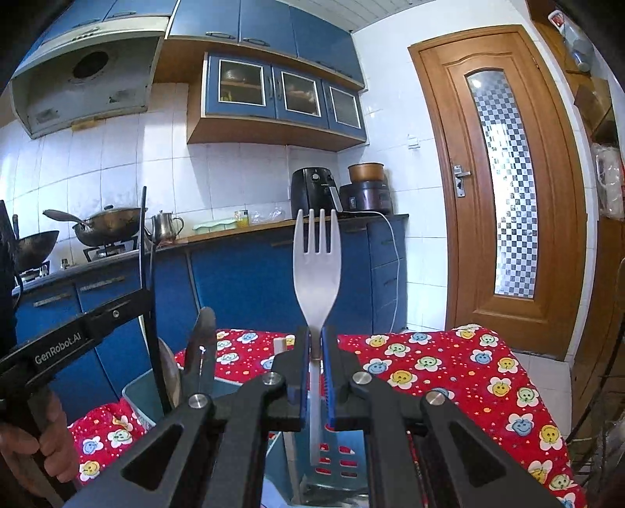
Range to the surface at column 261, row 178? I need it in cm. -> 131.1
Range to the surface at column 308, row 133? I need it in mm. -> 1217
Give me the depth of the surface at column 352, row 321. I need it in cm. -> 116.6
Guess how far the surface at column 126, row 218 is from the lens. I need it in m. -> 0.632
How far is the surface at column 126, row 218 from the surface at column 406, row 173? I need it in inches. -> 57.8
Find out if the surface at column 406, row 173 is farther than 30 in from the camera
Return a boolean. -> True
